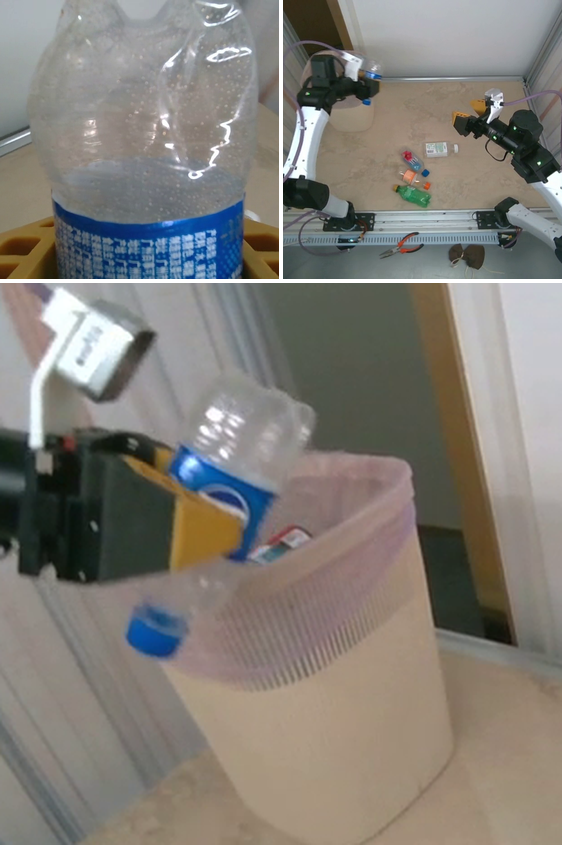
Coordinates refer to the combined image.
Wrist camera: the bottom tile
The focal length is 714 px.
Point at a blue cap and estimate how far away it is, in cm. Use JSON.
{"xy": [154, 630], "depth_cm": 42.7}
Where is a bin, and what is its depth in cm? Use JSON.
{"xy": [335, 717], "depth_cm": 59.0}
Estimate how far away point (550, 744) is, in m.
0.71
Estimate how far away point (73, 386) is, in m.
0.34
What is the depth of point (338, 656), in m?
0.57
